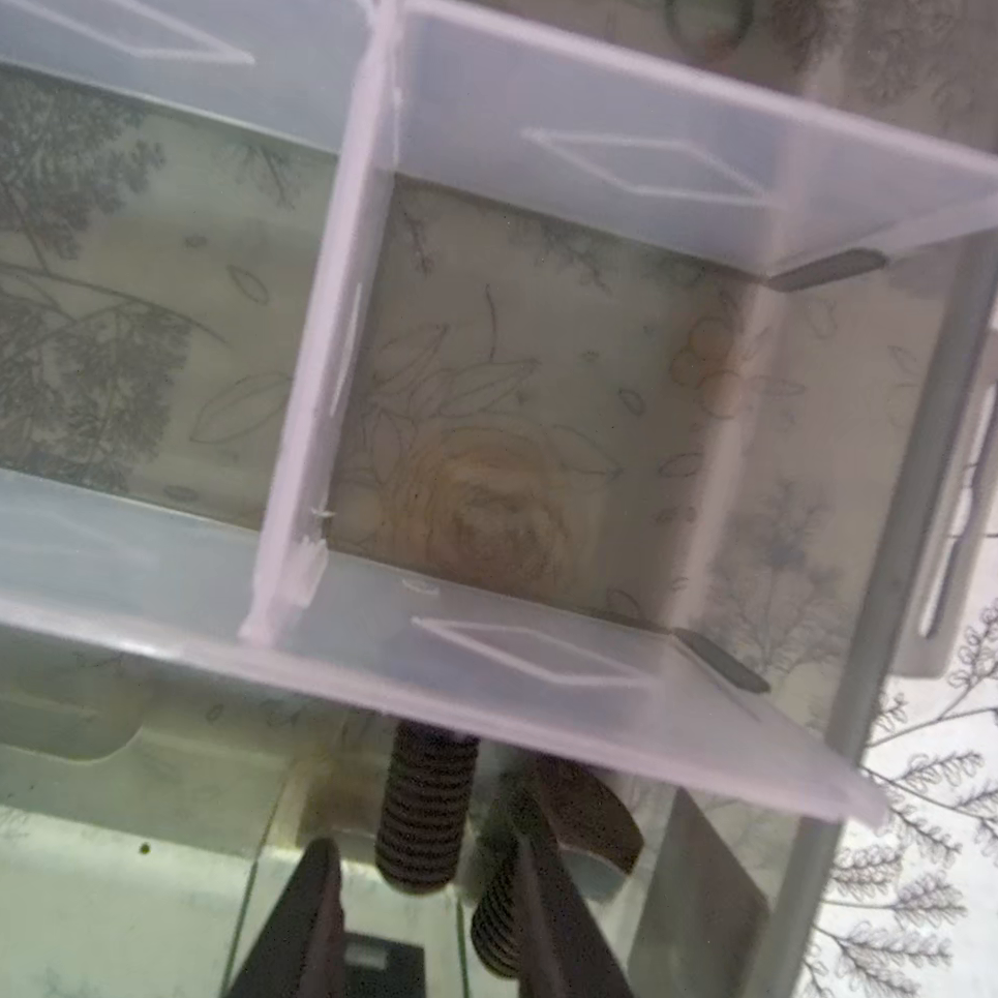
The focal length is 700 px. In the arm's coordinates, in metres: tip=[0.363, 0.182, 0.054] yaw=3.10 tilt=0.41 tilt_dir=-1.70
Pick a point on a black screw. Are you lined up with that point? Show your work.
Black screw: at (416, 853)
Where the gripper would land: (419, 826)
Offset right in the image ≈ 0.000 m
Offset up in the image ≈ -0.005 m
Image right, in the arm's axes = (cos(yaw), sin(yaw)) = (cos(3.10), sin(3.10)) = (-0.999, 0.042)
Image up, in the arm's axes = (-sin(yaw), cos(yaw)) = (-0.042, -0.999)
Move = offset right × image right + offset up × image up = 0.000 × (-0.999, 0.042) + (-0.005) × (-0.042, -0.999) = (0.000, 0.005) m
New position = tip + move = (0.363, 0.182) + (0.000, 0.005) = (0.363, 0.187) m
Distance to move = √(0.000² + 0.005²) = 0.005 m
Lined up (within 0.02 m)? 0.005 < 0.02, so yes
